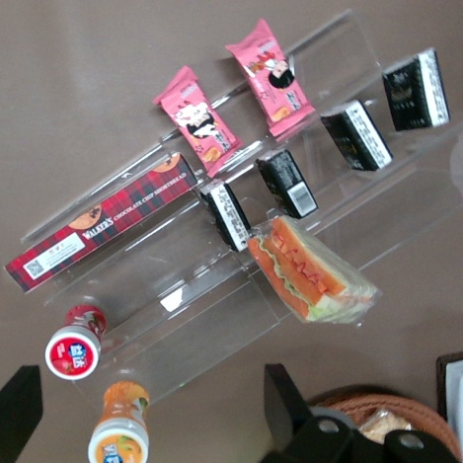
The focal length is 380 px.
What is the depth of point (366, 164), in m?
0.40
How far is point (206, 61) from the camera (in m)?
0.50
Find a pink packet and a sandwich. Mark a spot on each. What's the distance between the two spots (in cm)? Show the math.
Pink packet: pixel (183, 99), depth: about 44.6 cm
Sandwich: pixel (324, 290), depth: about 30.3 cm
Offset across the image: about 23.3 cm
Depth offset = 44.6 - 30.3 = 14.3 cm
Distance = sqrt(offset across the image^2 + depth offset^2) = sqrt(23.3^2 + 14.3^2) = 27.3 cm
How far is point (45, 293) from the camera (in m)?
0.55
